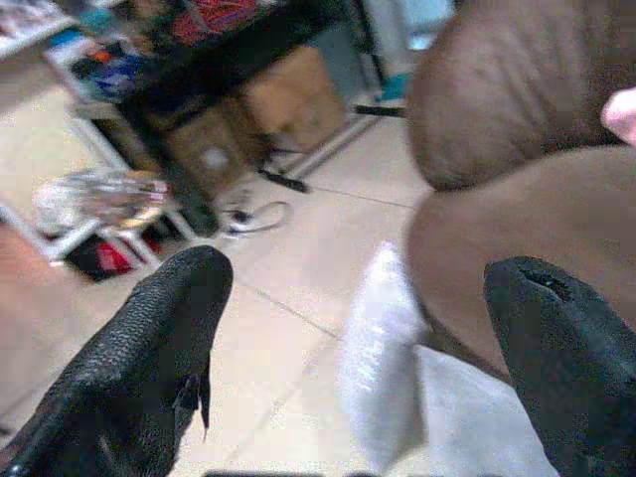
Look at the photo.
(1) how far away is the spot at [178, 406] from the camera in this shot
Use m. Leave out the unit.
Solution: 0.072
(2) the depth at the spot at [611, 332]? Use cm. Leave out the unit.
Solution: 6.6
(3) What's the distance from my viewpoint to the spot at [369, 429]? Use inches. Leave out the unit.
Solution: 30.6
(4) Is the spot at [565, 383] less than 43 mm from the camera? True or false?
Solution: False.
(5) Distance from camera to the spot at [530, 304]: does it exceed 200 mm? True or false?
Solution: False.
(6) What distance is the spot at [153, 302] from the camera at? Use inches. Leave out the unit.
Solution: 2.7
